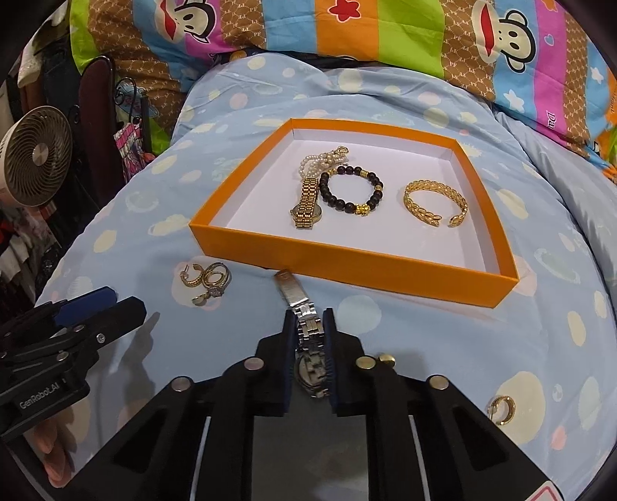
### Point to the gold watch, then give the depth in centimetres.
column 306, row 204, 18.3cm

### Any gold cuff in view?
yes

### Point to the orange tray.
column 347, row 265

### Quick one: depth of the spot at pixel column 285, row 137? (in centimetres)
25.7cm

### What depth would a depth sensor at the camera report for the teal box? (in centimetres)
teal box not found

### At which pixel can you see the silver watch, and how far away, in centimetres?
column 304, row 320, 11.6cm

